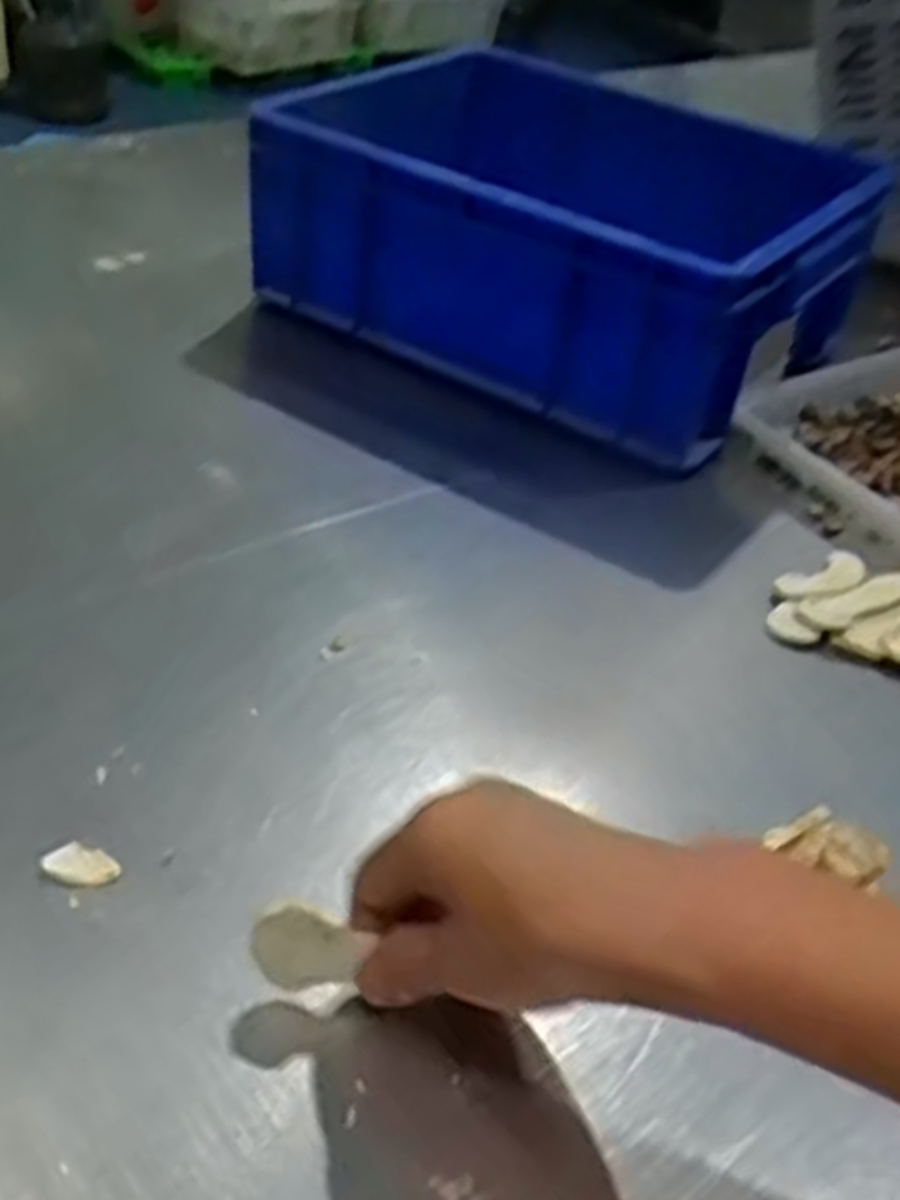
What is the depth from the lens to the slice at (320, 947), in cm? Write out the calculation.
Edges: (250, 942), (375, 942)
Physical size across the view ~ 4.1 cm
Size in the image = 375 - 250 = 125 px
Focal length ~ 1280 px
Depth = focal length * physical size / size in the image = 1280 * 4.1 / 125 = 42.0 cm
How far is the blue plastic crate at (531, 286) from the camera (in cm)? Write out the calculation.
Edges: (249, 129), (850, 307)
Physical size across the view ~ 42.4 cm
Size in the image = sqrt((850 - 249)**2 + (307 - 129)**2) = 627 px
Depth = focal length * physical size / size in the image = 1280 * 42.4 / 627 = 86.6 cm
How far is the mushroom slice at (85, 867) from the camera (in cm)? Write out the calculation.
Edges: (44, 854), (118, 878)
Physical size across the view ~ 2.8 cm
Size in the image = sqrt((118 - 44)**2 + (878 - 854)**2) = 78 px
Depth = focal length * physical size / size in the image = 1280 * 2.8 / 78 = 45.9 cm
